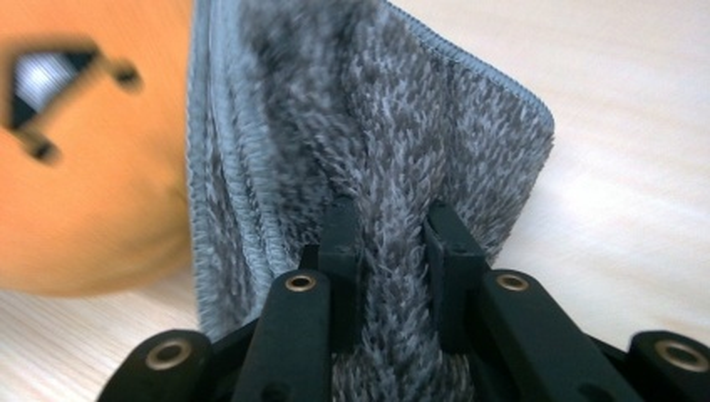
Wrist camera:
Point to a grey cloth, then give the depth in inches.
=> <369, 158>, 3.6in
